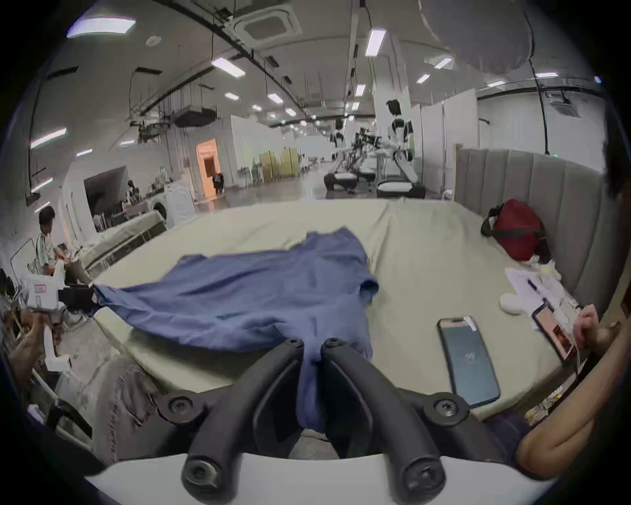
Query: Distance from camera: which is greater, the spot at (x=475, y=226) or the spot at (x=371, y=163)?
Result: the spot at (x=371, y=163)
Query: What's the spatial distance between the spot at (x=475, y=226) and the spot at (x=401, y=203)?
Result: 45.1 centimeters
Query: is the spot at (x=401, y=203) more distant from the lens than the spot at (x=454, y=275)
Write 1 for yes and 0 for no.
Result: 1
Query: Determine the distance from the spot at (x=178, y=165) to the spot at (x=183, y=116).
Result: 215.4 centimeters
